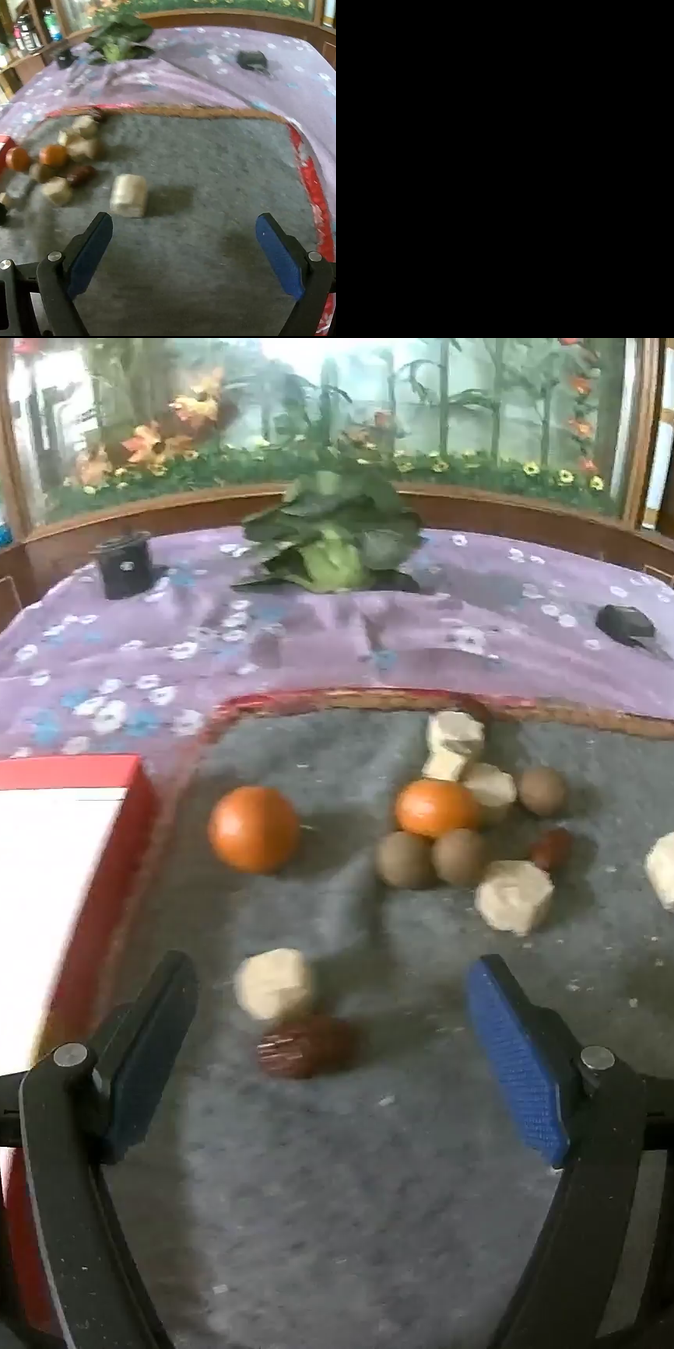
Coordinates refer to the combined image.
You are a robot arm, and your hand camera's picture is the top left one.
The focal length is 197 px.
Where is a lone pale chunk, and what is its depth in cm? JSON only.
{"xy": [128, 196], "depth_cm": 14.5}
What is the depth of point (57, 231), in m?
0.151
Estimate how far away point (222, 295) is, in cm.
11.2
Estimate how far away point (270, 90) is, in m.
0.260
